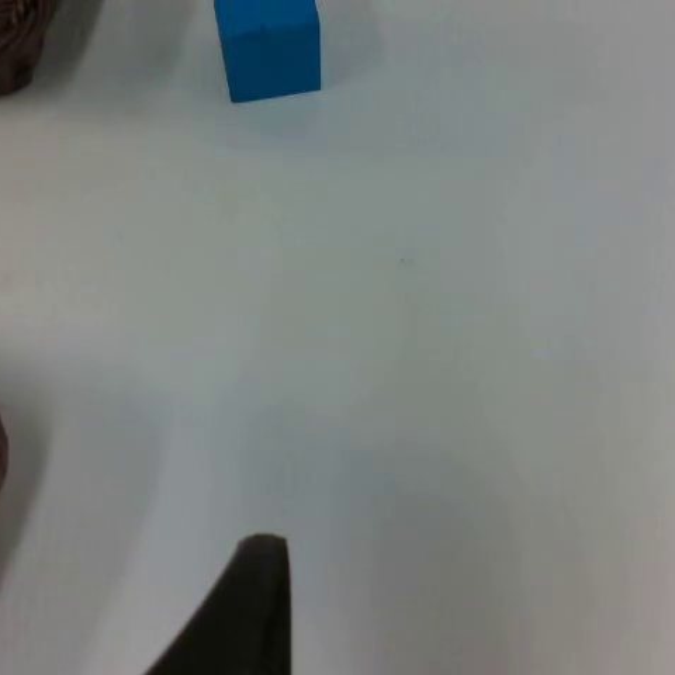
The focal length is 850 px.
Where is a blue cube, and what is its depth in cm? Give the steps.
Location: (269, 35)
Edge pixels: (223, 52), (319, 37)
Apparent size = √((319 - 223)² + (52 - 37)²) = 97 px
Actual size ≈ 4.8 cm
Depth = focal length · actual size / apparent size = 850 · 4.8 / 97 = 42.1 cm
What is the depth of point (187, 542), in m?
0.37
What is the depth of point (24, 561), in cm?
36.5
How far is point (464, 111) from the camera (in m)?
0.46
